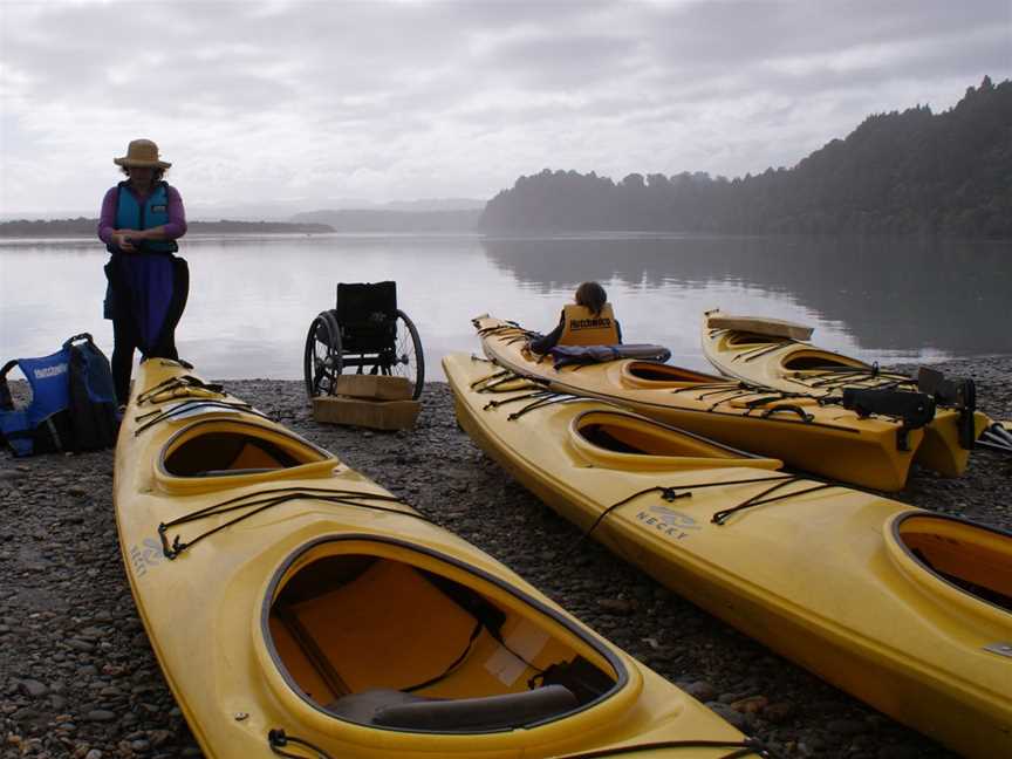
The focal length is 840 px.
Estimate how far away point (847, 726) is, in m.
2.625
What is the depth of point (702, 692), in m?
2.785
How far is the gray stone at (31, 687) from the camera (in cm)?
264.8
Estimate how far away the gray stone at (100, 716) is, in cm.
254.9
